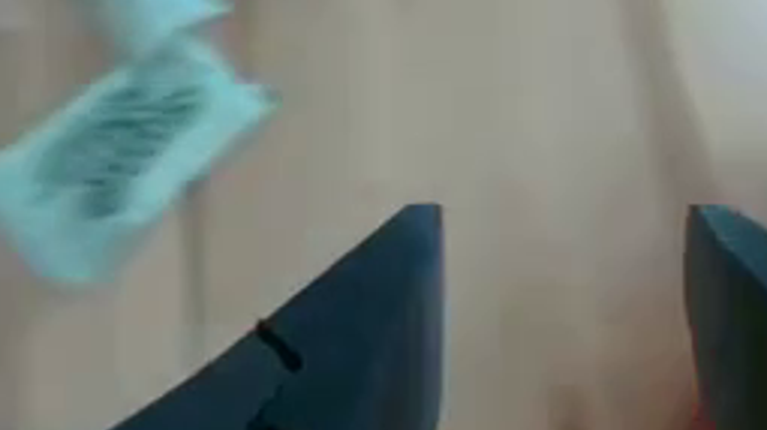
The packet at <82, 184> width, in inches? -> 1.2 in, roughly.
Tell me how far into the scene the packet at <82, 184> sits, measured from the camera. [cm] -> 20.2 cm.
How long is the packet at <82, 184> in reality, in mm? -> Roughly 57 mm at its longest.
